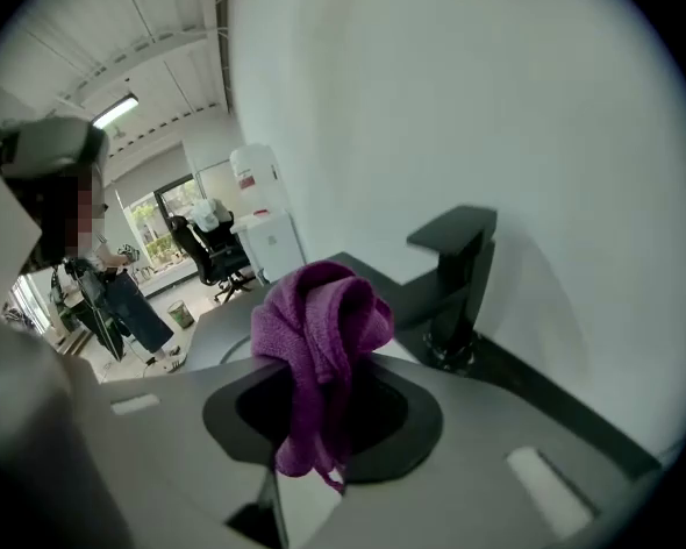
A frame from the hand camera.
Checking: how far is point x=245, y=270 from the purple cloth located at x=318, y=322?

about 265.1 cm

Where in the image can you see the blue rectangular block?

I don't see any blue rectangular block in this image.

